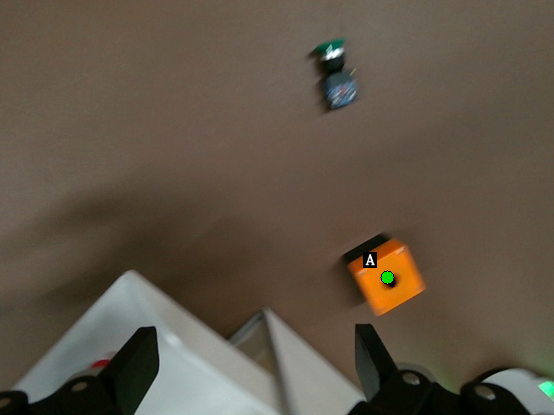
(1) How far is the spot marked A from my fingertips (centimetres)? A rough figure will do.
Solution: Approximately 34 centimeters
